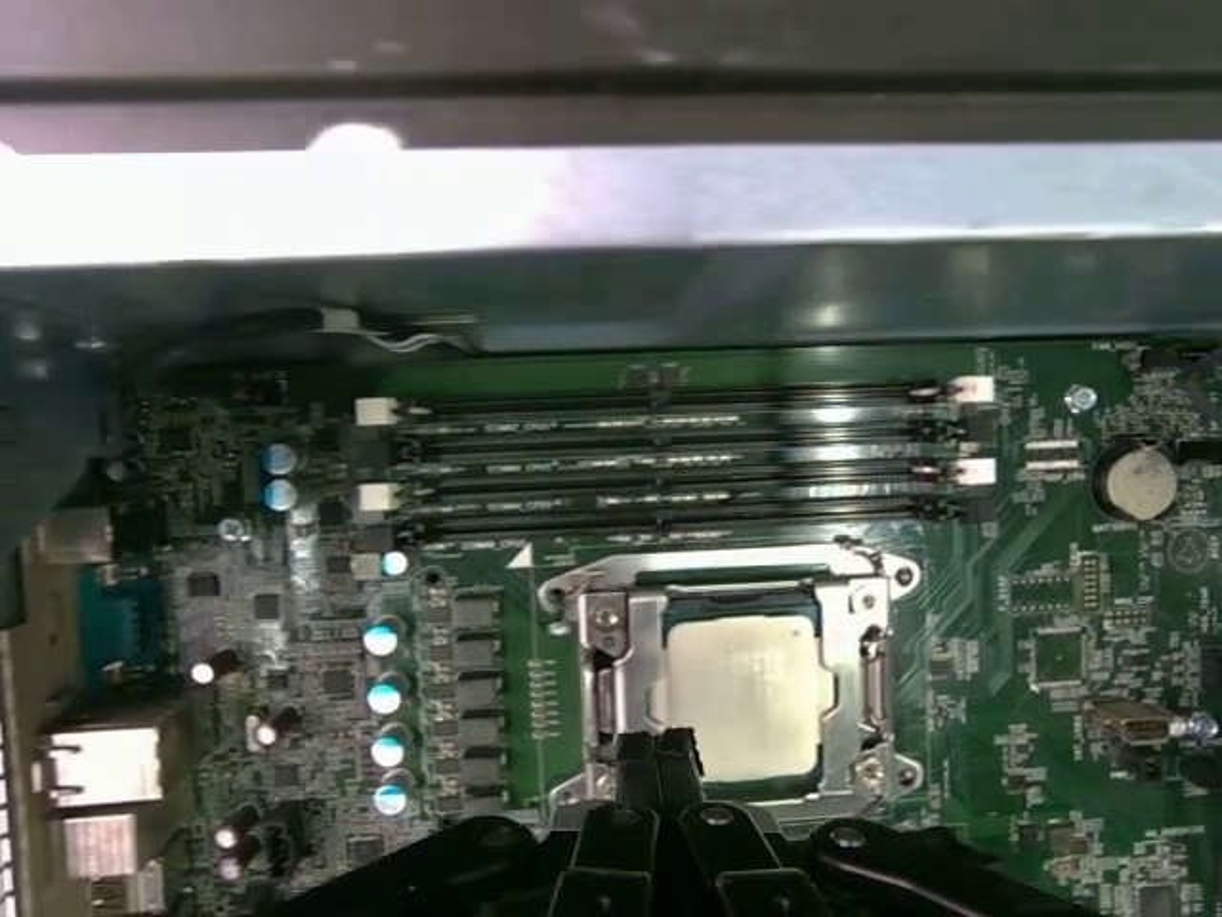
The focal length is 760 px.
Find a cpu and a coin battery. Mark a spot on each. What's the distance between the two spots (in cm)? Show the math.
Cpu: pixel (749, 694), depth ≈ 19.8 cm
Coin battery: pixel (1144, 484), depth ≈ 20.5 cm
Offset across the image ≈ 12.3 cm
Depth offset = 20.5 − 19.8 = 0.7 cm
Total distance = √(offset across the image² + depth offset²) = √(12.3² + 0.7²) = 12.3 cm
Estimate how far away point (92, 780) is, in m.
0.17
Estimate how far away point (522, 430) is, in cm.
19.8
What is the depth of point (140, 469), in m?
0.19
